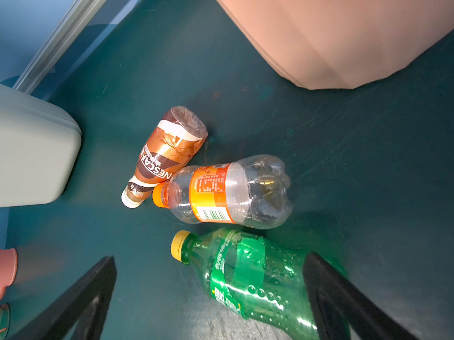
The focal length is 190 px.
In image terms, the vertical direction the orange-labelled bottle at x=226, y=191 must move to reach the green bottle at x=247, y=273 is down.
With respect to the orange-labelled bottle at x=226, y=191, the fingertips show up on the left side of the frame.
The sideways direction that takes the gripper toward the green bottle at x=247, y=273 is right.
